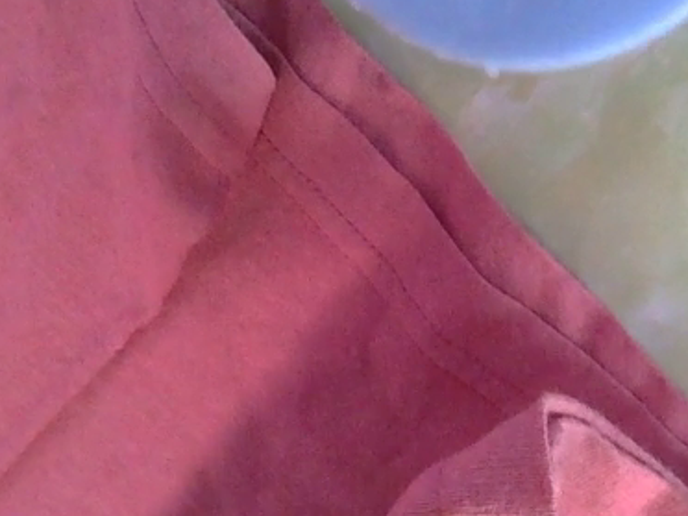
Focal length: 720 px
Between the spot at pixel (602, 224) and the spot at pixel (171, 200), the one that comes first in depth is the spot at pixel (602, 224).
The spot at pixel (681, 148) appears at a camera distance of 0.125 m.
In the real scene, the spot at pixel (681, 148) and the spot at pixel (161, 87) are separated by 0.102 m, point to point.
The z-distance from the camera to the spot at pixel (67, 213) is 0.166 m.
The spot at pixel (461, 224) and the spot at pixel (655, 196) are 0.036 m apart.
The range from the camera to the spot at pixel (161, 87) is 0.152 m.
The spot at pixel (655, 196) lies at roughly 0.128 m from the camera.
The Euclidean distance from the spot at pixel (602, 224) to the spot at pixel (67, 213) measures 0.115 m.
